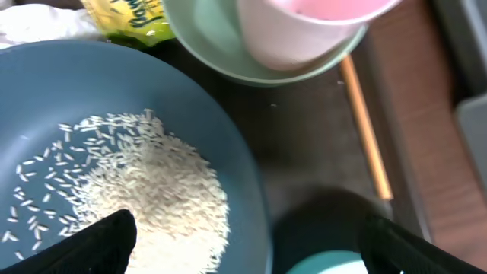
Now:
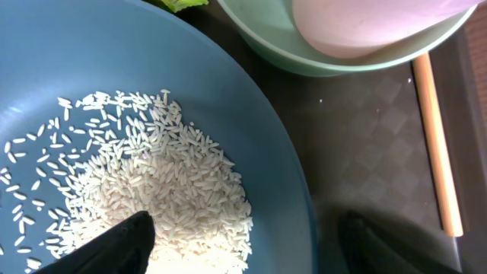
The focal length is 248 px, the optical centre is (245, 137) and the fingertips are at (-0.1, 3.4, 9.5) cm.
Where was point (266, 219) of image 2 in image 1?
[237, 201]
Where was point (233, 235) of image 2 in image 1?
[214, 218]
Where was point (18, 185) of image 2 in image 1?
[31, 199]
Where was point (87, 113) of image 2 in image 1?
[84, 133]
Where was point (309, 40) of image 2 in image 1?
[259, 61]
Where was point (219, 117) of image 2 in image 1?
[190, 125]
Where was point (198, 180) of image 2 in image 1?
[181, 177]
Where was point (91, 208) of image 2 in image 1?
[96, 211]
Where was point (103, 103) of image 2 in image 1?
[97, 125]
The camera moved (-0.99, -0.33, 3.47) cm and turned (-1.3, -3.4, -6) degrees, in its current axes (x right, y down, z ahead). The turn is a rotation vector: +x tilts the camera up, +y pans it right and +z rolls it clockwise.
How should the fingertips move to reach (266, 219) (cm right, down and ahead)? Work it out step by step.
Match in image 1: (237, 201)
Lens distortion: small
Corrected for the turn = (237, 201) rotated by (1.3, 3.4, 6) degrees = (245, 195)
Disparity in y = 195 - 219 = -24 px
Pixels from centre = 195 - 137 = 58 px
Depth = (focal length · move down - pixels from centre · move ahead) / disparity = (248 · (-0.33) - 58 · 3.47) / (-24) = (-81.84 - 201.26) / (-24) = -283.1 / (-24) = 11.8 cm
Right of the camera = (x - centre x) · depth / focal length = (266 - 245) · 11.8 / 248 = 1.0 cm
Down from the camera = (y - centre y) · depth / focal length = (219 - 137) · 11.8 / 248 = 3.9 cm
From the fingertips = (right, down, depth) - fingertips = (1.0, 3.9, 11.8) - (-0.1, 3.4, 9.5) = (1.1, 0.5, 2.3) cm
Between the fingers? no
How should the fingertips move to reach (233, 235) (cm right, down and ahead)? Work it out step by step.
Match in image 1: (214, 218)
Lens distortion: small
Corrected for the turn = (214, 218) rotated by (1.3, 3.4, 6) degrees = (221, 208)
Disparity in y = 208 - 235 = -27 px
Pixels from centre = 208 - 137 = 71 px
Depth = (focal length · move down - pixels from centre · move ahead) / disparity = (248 · (-0.33) - 71 · 3.47) / (-27) = (-81.84 - 246.37) / (-27) = -328.21 / (-27) = 12.2 cm
Right of the camera = (x - centre x) · depth / focal length = (233 - 245) · 12.2 / 248 = -0.6 cm
Down from the camera = (y - centre y) · depth / focal length = (235 - 137) · 12.2 / 248 = 4.8 cm
From the fingertips = (right, down, depth) - fingertips = (-0.6, 4.8, 12.2) - (-0.1, 3.4, 9.5) = (-0.5, 1.4, 2.7) cm
Between the fingers? no
